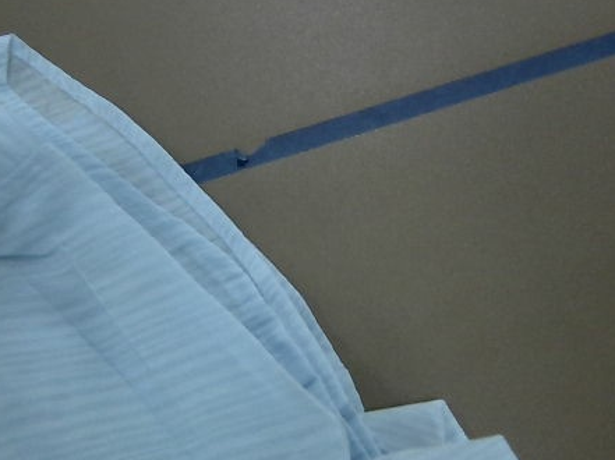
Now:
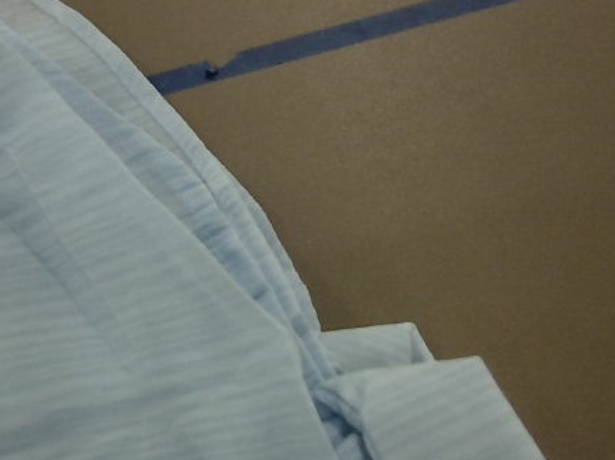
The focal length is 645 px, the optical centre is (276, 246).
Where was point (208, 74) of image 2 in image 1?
[239, 162]
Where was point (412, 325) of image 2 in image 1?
[442, 402]
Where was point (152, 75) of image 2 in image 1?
[187, 164]
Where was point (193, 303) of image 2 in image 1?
[246, 390]
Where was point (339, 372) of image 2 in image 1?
[384, 452]
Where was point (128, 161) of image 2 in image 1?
[174, 252]
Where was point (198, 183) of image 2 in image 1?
[241, 274]
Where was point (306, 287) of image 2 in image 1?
[346, 370]
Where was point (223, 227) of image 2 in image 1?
[270, 319]
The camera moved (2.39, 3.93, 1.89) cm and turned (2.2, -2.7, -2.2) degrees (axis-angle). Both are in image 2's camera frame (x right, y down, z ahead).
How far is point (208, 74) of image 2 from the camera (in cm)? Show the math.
Match in image 1: (239, 162)
Lens distortion: small
Without the rotation = (239, 162) rotated by (-2.2, 2.7, 2.2) degrees = (272, 186)
Parallax in y = 186 − 74 = 112 px
Pixels from centre = 186 − 246 = -60 px
Depth = (focal length × move down − pixels from centre × move ahead) ÷ parallax = (645 × 3.93 − (-60) × 1.89) ÷ 112 = (2534.85 − (-113.4)) ÷ 112 = 2648.25 ÷ 112 = 23.6 cm
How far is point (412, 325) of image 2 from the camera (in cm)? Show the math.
Match in image 1: (442, 402)
Lens distortion: small
Without the rotation = (442, 402) rotated by (-2.2, 2.7, 2.2) degrees = (470, 438)
Parallax in y = 438 − 325 = 113 px
Pixels from centre = 438 − 246 = 192 px
Depth = (focal length × move down − pixels from centre × move ahead) ÷ parallax = (645 × 3.93 − 192 × 1.89) ÷ 113 = (2534.85 − 362.88) ÷ 113 = 2171.97 ÷ 113 = 19.2 cm
